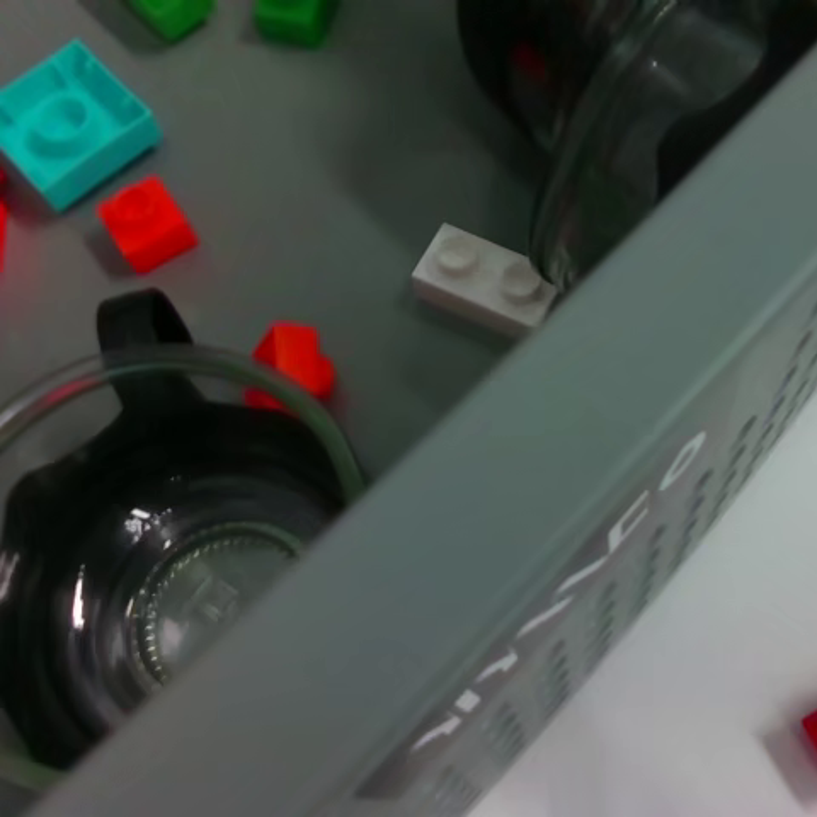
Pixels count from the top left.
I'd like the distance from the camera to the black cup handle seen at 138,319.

Around 204 millimetres

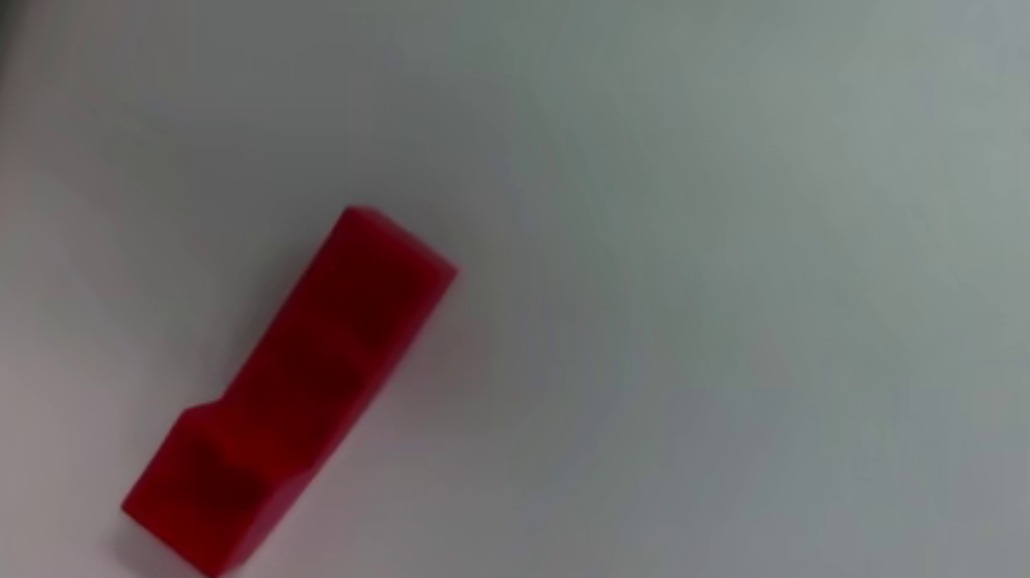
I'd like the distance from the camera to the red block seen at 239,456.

Around 188 millimetres

